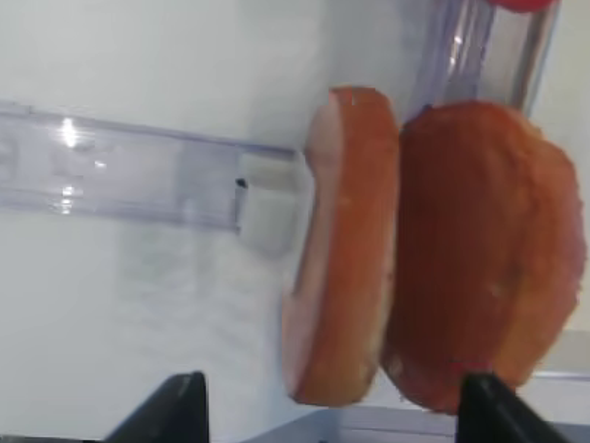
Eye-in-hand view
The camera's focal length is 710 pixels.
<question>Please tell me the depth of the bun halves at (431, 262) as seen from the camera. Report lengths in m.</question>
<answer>Approximately 0.213m.</answer>
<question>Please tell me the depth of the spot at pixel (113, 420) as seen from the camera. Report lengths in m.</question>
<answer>Approximately 0.291m.</answer>
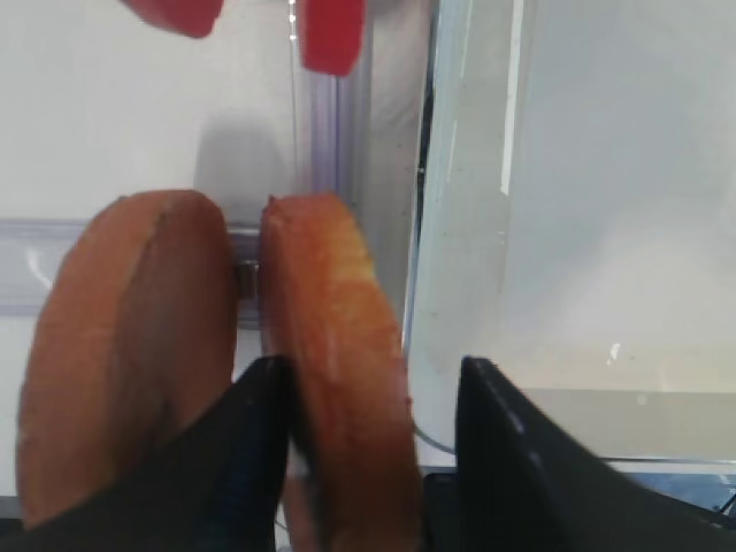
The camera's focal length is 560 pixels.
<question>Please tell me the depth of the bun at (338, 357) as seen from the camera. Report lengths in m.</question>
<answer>Approximately 0.092m.</answer>
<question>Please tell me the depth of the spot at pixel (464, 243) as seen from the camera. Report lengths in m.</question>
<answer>Approximately 0.181m.</answer>
